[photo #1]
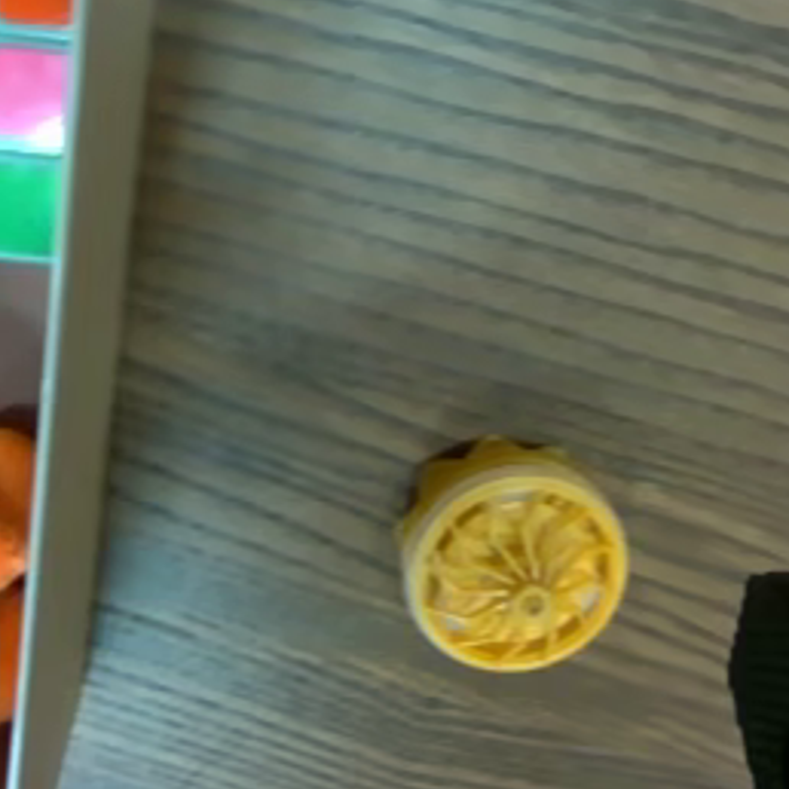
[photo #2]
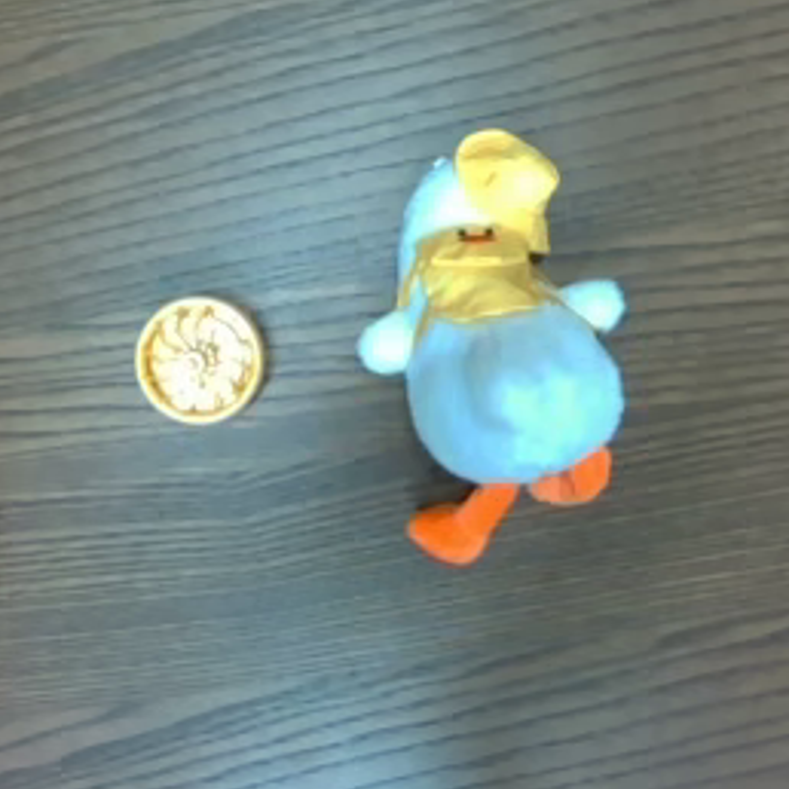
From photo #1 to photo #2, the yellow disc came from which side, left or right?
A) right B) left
A
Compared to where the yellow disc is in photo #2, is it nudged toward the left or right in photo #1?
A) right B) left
A
